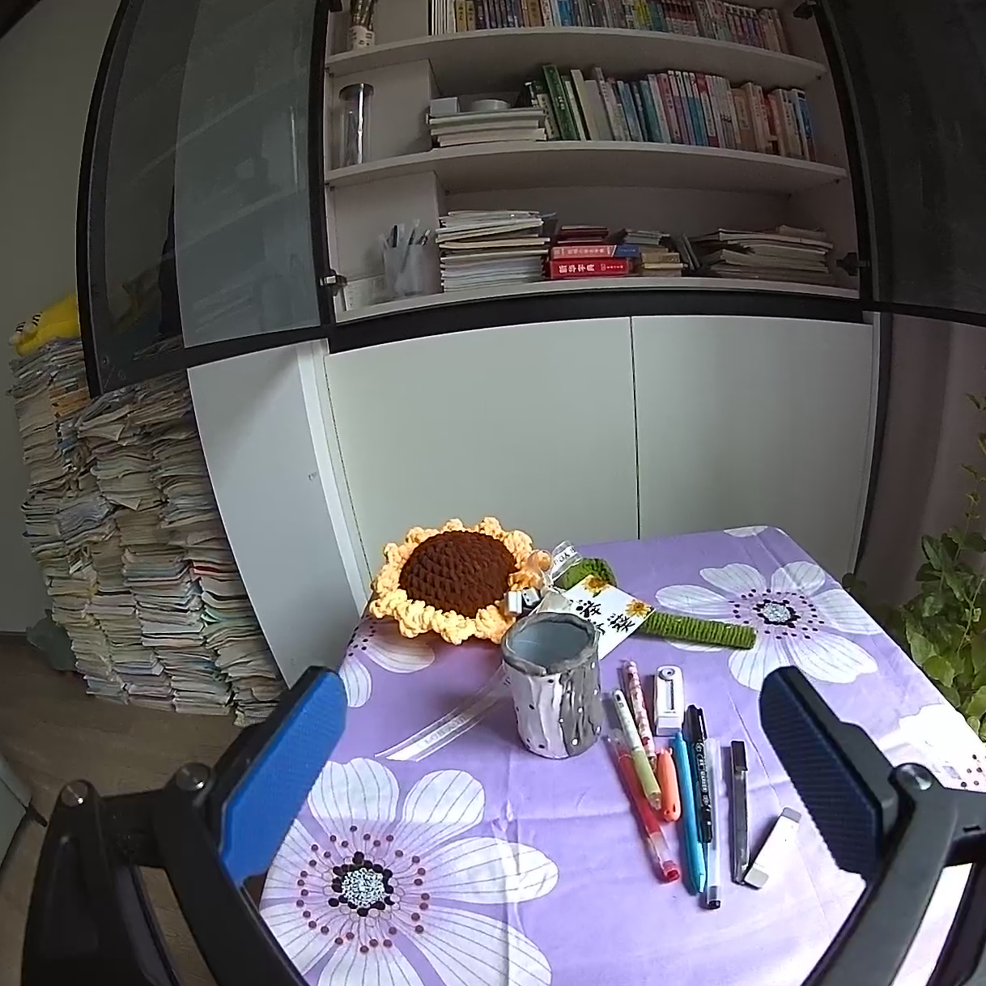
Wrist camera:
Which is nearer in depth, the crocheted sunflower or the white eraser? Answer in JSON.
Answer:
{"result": "white eraser"}
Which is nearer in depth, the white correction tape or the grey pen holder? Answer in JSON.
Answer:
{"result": "grey pen holder"}
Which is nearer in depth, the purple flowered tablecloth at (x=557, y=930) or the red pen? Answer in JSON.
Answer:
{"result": "purple flowered tablecloth"}
